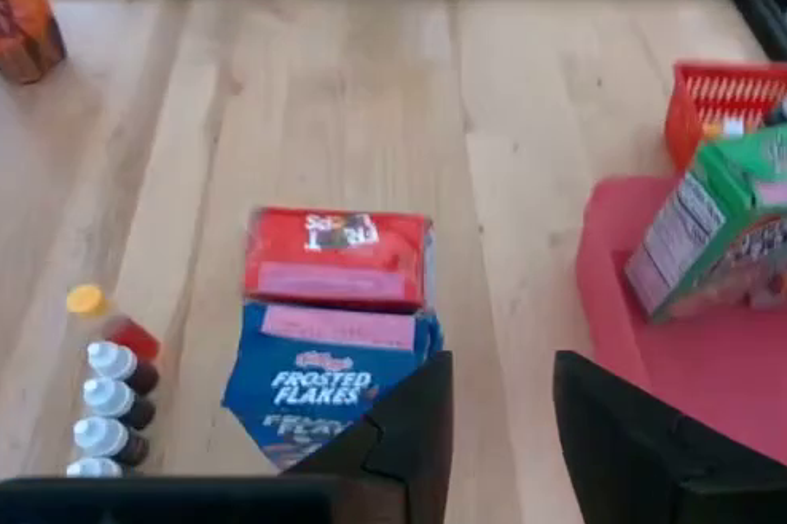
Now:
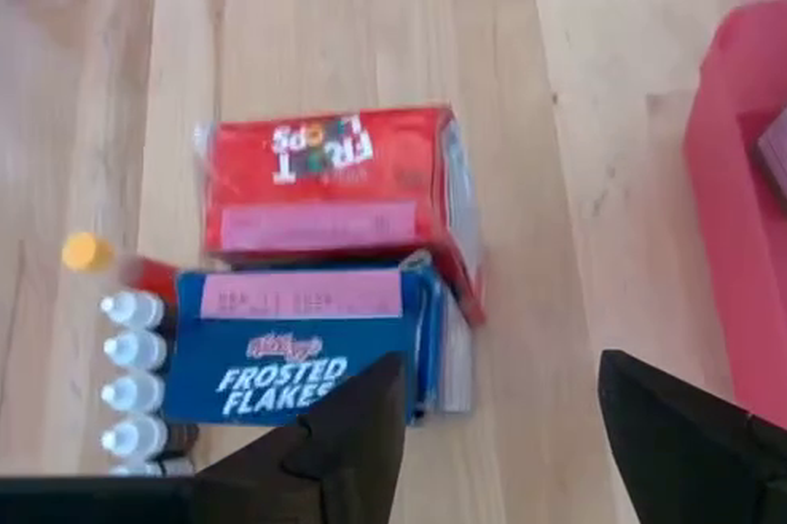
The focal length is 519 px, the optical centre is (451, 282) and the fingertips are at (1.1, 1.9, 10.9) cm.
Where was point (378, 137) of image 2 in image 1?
[380, 230]
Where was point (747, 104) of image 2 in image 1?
[616, 243]
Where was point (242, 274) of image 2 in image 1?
[295, 308]
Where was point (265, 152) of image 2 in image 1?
[299, 228]
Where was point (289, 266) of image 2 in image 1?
[326, 307]
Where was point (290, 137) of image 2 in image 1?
[319, 221]
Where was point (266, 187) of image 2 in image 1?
[298, 252]
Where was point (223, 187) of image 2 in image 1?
[265, 248]
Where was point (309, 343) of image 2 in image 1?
[343, 360]
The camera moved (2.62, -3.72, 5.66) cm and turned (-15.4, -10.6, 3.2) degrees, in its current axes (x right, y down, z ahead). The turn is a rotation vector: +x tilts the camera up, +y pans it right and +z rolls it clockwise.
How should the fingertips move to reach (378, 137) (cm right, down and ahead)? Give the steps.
Match in image 1: (380, 230)
Lens distortion: small
Without the rotation = (380, 230) rotated by (15.4, 10.6, -3.2) degrees = (469, 84)
Disparity in x = 469 - 378 = 91 px
Pixels from centre = 469 - 451 = 18 px
Depth = (focal length * move right - pixels from centre * move ahead) / disparity = (519 * 2.62 - 18 * 5.66) / 91 = (1359.78 - 101.88) / 91 = 1257.9 / 91 = 13.8 cm
Right of the camera = (x - centre x) * depth / focal length = (378 - 451) * 13.8 / 519 = -1.9 cm
Down from the camera = (y - centre y) * depth / focal length = (137 - 282) * 13.8 / 519 = -3.9 cm
From the fingertips = (right, down, depth) - fingertips = (-1.9, -3.9, 13.8) - (1.1, 1.9, 10.9) = (-3.0, -5.8, 2.9) cm
Would the fingertips close on that exact spot? no
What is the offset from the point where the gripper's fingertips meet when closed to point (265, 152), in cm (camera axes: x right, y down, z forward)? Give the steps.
Match in image 1: (299, 228)
Lens distortion: small
Without the rotation = (299, 228) rotated by (15.4, 10.6, -3.2) degrees = (386, 90)
Disparity in x = 386 - 265 = 121 px
Pixels from centre = 386 - 451 = -65 px
Depth = (focal length * move right - pixels from centre * move ahead) / disparity = (519 * 2.62 - (-65) * 5.66) / 121 = (1359.78 - (-367.9)) / 121 = 1727.68 / 121 = 14.3 cm
Right of the camera = (x - centre x) * depth / focal length = (265 - 451) * 14.3 / 519 = -5.1 cm
Down from the camera = (y - centre y) * depth / focal length = (152 - 282) * 14.3 / 519 = -3.6 cm
From the fingertips = (right, down, depth) - fingertips = (-5.1, -3.6, 14.3) - (1.1, 1.9, 10.9) = (-6.2, -5.5, 3.4) cm
Would the fingertips close on that exact spot? no
